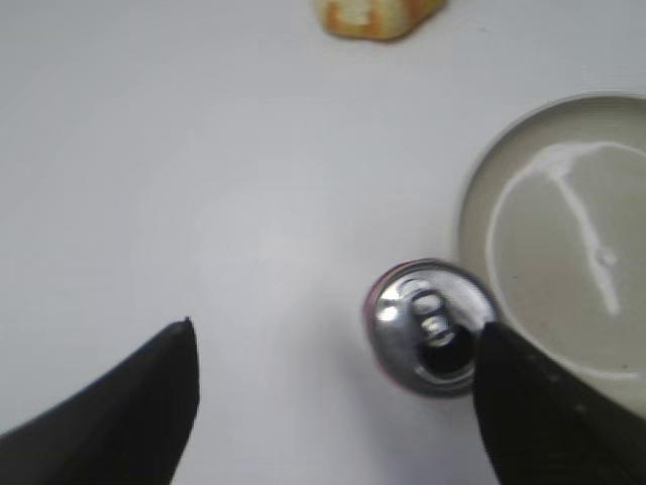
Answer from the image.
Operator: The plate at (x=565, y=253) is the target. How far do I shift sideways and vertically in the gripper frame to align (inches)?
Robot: 6.0 inches to the right, 2.3 inches down.
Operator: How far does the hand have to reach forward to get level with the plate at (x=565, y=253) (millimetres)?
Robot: 192 millimetres.
